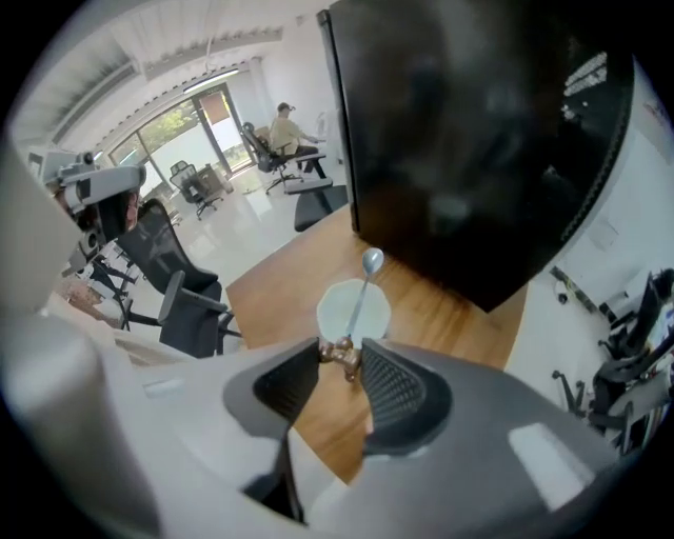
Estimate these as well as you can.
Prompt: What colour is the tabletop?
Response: The tabletop is brown.

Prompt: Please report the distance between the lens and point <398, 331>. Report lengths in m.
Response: 0.271 meters

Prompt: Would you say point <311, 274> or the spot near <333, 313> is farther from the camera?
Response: Point <311, 274>

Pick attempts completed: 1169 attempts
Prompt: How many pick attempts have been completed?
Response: 1169 pick attempts have been completed.

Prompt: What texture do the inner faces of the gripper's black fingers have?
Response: A bumpy, ridged grid

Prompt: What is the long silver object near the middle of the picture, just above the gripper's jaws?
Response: A spoon

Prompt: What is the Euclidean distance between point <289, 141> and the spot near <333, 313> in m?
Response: 2.632 meters

